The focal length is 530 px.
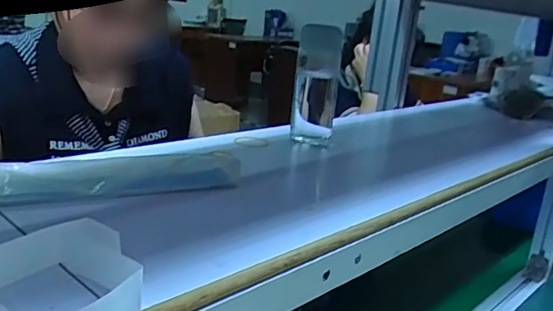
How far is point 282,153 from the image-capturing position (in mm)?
729

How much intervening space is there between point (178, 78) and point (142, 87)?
7.9 centimetres

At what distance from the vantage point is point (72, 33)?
93.1 centimetres

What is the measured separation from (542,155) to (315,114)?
43.1cm

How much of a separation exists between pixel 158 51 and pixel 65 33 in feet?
0.554

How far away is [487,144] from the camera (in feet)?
3.441

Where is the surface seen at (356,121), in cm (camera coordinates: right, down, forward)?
(16.2, -6.9, 107.3)

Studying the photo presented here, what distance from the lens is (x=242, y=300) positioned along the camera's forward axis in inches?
17.18

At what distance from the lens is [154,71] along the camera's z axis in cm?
102.1

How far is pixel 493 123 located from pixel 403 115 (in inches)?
7.17

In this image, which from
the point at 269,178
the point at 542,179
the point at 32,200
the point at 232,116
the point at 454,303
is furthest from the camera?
the point at 232,116

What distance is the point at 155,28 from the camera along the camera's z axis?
1.003 meters

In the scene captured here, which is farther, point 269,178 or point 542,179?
point 542,179

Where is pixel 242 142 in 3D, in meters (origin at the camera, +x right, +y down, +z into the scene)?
(-0.046, -0.017, 0.711)

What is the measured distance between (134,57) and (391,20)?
50.6cm

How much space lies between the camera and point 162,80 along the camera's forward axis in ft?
3.392

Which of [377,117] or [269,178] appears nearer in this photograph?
[269,178]

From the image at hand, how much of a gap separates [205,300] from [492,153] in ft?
2.622

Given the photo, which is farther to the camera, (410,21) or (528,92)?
(528,92)

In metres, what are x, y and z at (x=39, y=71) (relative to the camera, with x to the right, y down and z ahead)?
(-0.407, -0.144, 0.911)

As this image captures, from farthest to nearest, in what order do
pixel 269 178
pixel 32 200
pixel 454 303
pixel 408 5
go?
pixel 454 303, pixel 408 5, pixel 269 178, pixel 32 200

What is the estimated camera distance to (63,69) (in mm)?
929

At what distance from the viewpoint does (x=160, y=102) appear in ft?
3.399
